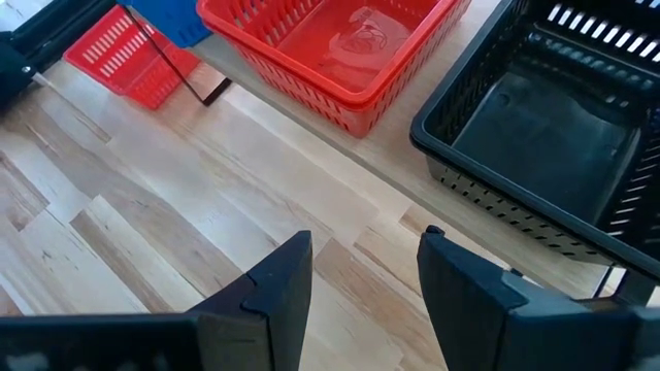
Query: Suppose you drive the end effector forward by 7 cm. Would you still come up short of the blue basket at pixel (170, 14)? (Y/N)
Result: Y
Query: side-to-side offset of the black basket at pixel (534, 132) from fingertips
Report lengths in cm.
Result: 10.5 cm to the right
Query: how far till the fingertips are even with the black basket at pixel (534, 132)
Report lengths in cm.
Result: 9.5 cm
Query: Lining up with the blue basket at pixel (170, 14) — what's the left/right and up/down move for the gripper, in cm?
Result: 12.5 cm to the left; 8.7 cm up
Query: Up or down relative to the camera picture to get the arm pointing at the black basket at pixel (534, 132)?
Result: Up
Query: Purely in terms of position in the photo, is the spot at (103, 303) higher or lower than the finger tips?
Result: Lower
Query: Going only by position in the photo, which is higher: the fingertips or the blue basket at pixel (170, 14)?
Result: The blue basket at pixel (170, 14)
